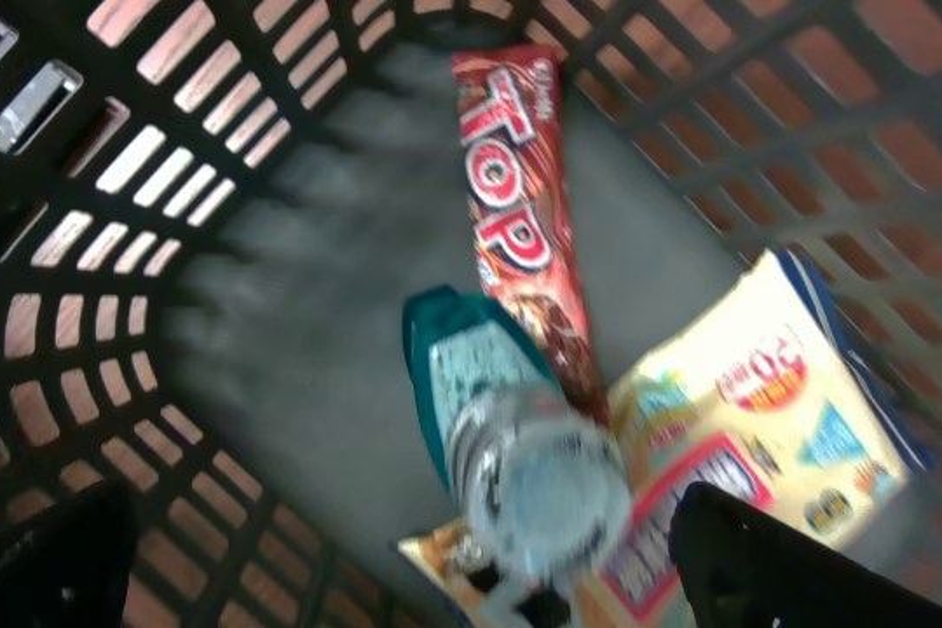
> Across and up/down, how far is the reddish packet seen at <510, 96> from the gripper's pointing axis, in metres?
right 0.048 metres, then up 0.049 metres
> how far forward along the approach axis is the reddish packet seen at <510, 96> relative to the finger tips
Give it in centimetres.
19.2 centimetres
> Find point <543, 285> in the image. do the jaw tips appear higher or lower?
lower
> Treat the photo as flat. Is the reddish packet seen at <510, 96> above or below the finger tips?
above
